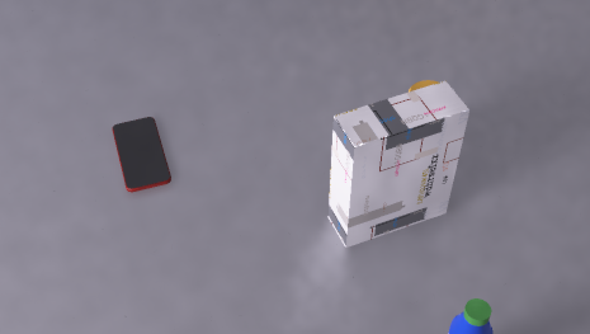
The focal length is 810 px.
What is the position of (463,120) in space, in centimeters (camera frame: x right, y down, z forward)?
(22.5, -6.3, 111.8)

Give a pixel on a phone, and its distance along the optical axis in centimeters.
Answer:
(141,154), 134.4 centimeters

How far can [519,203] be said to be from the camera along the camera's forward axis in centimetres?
128.8

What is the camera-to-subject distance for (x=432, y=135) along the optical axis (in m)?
1.11

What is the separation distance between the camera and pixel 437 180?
119.9 centimetres

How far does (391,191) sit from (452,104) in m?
0.15

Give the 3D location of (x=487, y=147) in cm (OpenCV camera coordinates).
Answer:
(31.4, -3.1, 136.5)

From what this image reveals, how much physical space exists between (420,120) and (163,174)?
0.45m

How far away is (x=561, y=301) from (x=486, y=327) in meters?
0.23

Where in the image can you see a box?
(395, 161)

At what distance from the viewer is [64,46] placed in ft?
5.05

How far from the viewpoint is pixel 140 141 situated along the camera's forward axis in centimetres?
136.4

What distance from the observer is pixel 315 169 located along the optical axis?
1.33m

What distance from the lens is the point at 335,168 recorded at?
3.808 feet

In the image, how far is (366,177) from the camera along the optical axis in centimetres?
112.1
